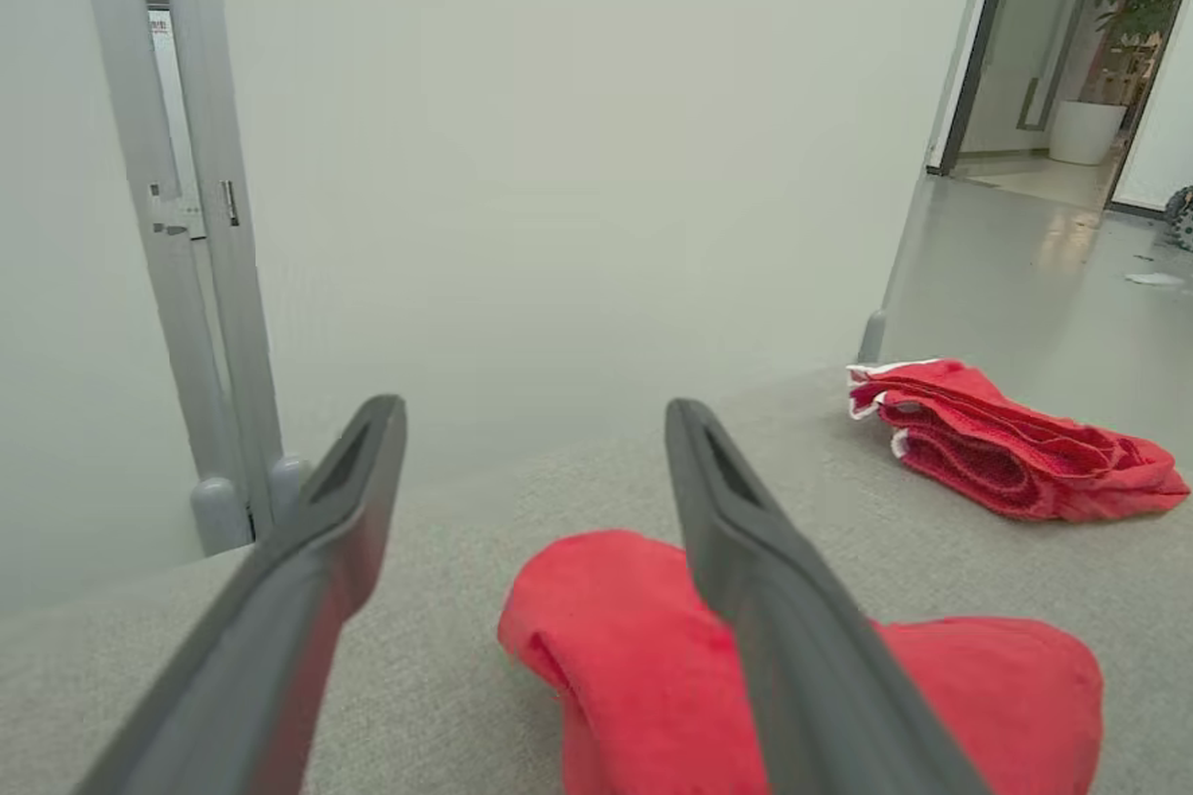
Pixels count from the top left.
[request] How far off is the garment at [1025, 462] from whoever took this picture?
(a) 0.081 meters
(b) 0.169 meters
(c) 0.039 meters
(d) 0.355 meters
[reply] d
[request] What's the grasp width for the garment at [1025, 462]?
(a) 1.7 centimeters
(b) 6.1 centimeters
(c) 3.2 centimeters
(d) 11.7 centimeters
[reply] b
